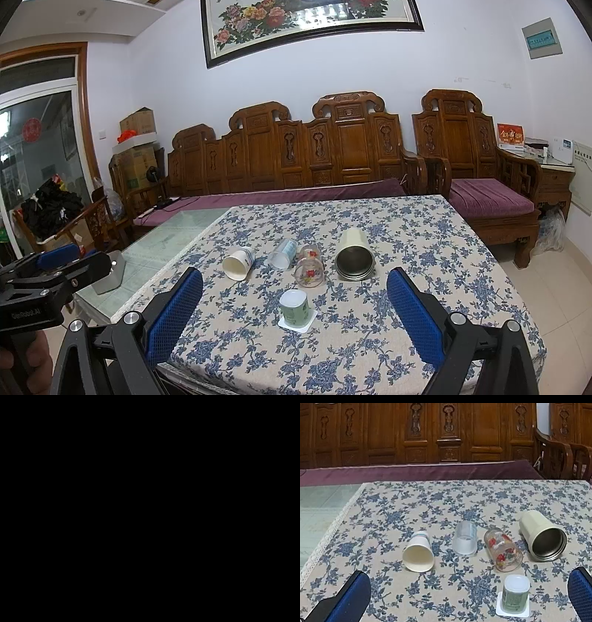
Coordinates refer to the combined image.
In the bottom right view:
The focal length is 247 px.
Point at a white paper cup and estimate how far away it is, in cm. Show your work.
Position in the image: (418, 552)
Edge pixels: (412, 535), (421, 572)
Size in the image = √((421 - 412)² + (572 - 535)²) = 38 px
Actual size ≈ 8.6 cm
Depth = focal length · actual size / size in the image = 247 · 8.6 / 38 = 55.9 cm
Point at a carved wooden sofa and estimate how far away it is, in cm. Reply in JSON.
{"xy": [406, 438], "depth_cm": 158.0}
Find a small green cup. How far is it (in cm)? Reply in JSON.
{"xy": [515, 594], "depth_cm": 39.7}
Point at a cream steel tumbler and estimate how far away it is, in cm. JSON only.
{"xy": [543, 536], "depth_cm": 57.1}
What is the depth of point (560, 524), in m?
0.711
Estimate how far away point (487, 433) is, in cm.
160.1
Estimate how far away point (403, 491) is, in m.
0.900
